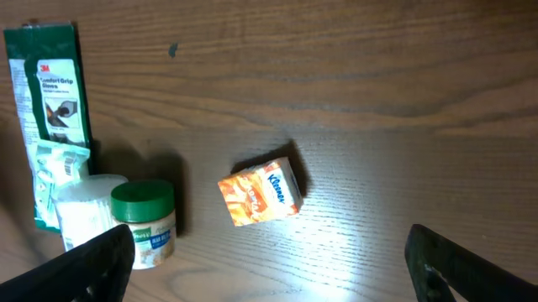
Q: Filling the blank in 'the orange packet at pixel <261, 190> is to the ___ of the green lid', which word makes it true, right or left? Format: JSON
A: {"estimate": "right"}
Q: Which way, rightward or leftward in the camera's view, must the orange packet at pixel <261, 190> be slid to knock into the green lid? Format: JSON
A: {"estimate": "leftward"}
